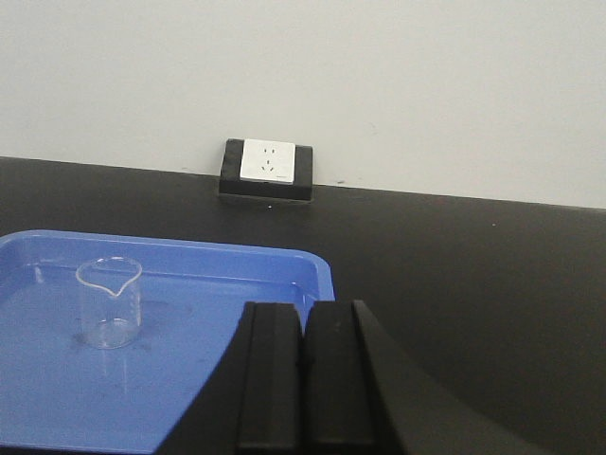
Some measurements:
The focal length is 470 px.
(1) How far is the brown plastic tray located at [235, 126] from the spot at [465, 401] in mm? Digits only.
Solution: No brown plastic tray in this image.
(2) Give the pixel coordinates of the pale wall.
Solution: [426, 85]
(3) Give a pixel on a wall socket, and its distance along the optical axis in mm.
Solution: [270, 161], 778 millimeters
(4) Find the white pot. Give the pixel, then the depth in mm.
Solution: No white pot in view.
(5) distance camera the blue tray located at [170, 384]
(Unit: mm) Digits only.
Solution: 359
